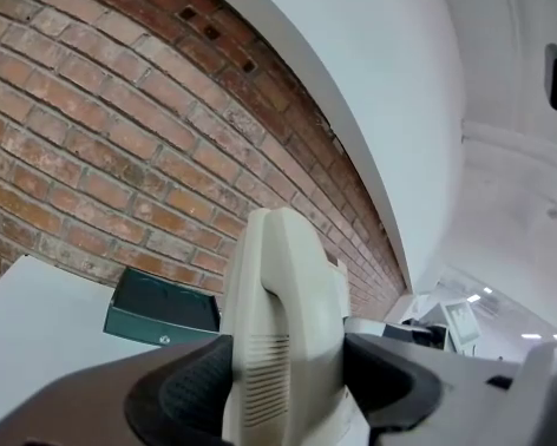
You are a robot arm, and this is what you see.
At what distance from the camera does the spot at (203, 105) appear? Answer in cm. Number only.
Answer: 35.6
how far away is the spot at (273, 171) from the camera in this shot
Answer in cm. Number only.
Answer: 50.2
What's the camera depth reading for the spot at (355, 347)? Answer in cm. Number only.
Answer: 6.1
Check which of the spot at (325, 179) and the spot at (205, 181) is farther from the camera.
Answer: spot at (325, 179)
